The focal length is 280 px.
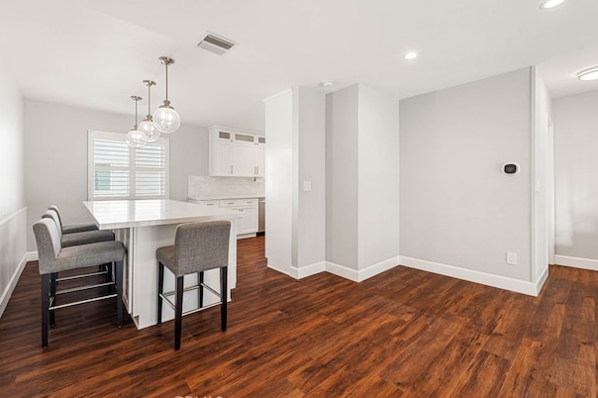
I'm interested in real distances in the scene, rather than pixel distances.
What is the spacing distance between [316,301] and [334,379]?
1.14 metres

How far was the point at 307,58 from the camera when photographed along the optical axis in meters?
2.73

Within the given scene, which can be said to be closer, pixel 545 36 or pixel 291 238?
pixel 545 36

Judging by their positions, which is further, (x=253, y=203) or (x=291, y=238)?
(x=253, y=203)

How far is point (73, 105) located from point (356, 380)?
5.38 m

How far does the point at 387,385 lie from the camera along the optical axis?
1.66 meters

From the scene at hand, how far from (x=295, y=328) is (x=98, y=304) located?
6.30ft

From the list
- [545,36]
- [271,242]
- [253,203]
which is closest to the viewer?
[545,36]

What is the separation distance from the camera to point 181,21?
82.2 inches

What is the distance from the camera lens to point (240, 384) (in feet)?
5.43

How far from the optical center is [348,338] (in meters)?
2.17

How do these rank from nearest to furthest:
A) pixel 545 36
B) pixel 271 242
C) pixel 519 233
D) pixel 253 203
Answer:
pixel 545 36 < pixel 519 233 < pixel 271 242 < pixel 253 203

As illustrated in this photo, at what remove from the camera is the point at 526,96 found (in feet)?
9.64

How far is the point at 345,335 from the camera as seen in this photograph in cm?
221

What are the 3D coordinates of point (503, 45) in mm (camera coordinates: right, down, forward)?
(1784, -1343, 2456)

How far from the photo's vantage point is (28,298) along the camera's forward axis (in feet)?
9.23

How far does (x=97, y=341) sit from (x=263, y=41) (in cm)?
268

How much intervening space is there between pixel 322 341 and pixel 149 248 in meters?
1.55

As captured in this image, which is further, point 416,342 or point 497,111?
point 497,111

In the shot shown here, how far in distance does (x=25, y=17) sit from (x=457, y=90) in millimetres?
4213

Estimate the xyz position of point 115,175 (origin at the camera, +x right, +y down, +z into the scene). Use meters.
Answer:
(-3.21, -0.41, 4.93)

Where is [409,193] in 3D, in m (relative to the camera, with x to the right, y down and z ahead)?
(1.56, -0.08, 3.97)

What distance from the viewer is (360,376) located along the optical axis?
5.68 ft
